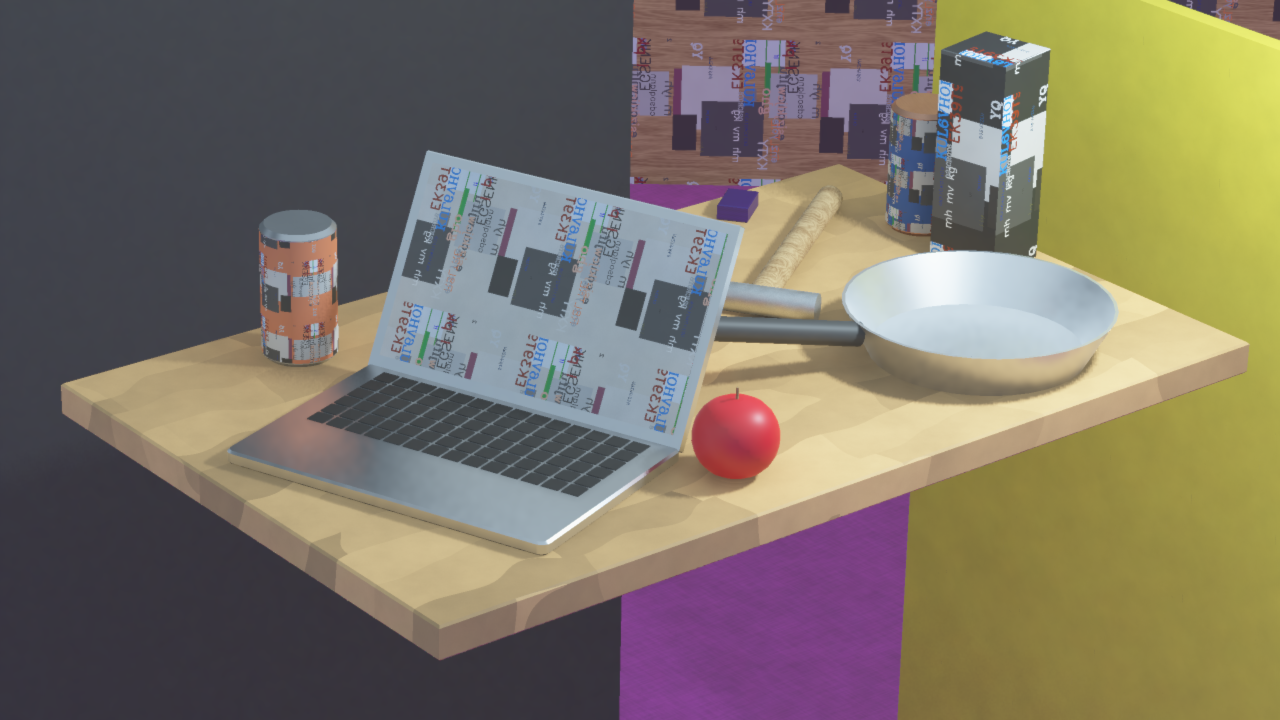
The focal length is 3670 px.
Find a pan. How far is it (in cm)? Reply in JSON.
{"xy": [959, 321], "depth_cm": 325.6}
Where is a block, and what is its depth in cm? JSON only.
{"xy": [737, 205], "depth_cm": 346.8}
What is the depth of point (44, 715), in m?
3.651
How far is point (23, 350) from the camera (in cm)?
348.8
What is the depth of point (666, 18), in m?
5.975
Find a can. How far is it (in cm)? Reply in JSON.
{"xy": [298, 288], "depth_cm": 311.3}
